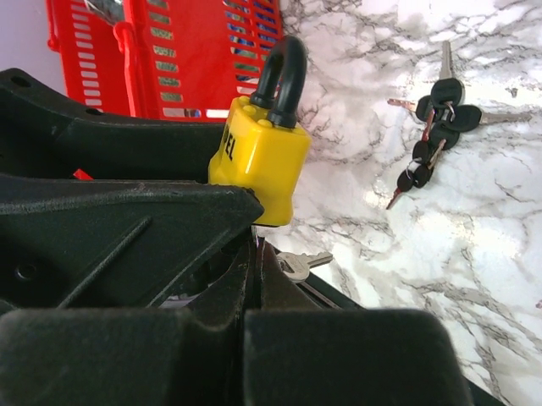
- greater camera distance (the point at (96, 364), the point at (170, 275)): point at (170, 275)
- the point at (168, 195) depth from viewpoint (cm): 10.4
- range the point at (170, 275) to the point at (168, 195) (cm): 3.2
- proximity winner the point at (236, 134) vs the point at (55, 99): point at (236, 134)
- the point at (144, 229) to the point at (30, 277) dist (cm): 4.2
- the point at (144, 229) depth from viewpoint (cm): 11.0
